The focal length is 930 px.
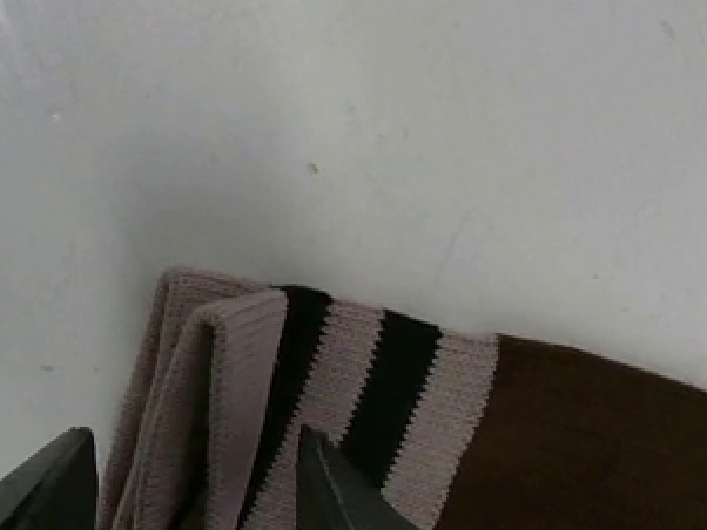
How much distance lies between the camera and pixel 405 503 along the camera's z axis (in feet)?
0.547

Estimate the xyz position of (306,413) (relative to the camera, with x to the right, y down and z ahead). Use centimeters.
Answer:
(-0.8, 2.6, 15.9)

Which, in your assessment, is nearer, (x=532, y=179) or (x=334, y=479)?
(x=334, y=479)

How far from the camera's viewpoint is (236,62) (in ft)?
0.481

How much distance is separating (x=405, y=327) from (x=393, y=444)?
0.022 m

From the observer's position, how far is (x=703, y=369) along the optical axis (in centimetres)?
17.4

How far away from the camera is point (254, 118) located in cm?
14.9

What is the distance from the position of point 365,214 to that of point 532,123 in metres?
0.030

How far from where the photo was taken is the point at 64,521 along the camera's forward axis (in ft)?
0.395

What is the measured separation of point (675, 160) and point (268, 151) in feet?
0.221

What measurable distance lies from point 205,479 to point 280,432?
1.6cm

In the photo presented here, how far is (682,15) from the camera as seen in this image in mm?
156

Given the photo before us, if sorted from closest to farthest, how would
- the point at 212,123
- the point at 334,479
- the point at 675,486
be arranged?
the point at 334,479, the point at 212,123, the point at 675,486

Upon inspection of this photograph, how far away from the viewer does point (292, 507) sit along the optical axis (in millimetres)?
164

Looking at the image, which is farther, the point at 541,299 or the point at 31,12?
the point at 541,299

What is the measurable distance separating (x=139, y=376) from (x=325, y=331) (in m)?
0.033

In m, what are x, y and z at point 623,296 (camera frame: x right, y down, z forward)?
(0.046, 0.006, 0.168)

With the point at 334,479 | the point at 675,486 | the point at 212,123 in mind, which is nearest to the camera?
the point at 334,479

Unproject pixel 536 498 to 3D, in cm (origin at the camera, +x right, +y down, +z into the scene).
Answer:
(3.3, 4.3, 17.1)

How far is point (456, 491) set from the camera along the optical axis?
16.8 cm

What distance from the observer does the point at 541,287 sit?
0.542 feet

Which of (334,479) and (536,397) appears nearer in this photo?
(334,479)
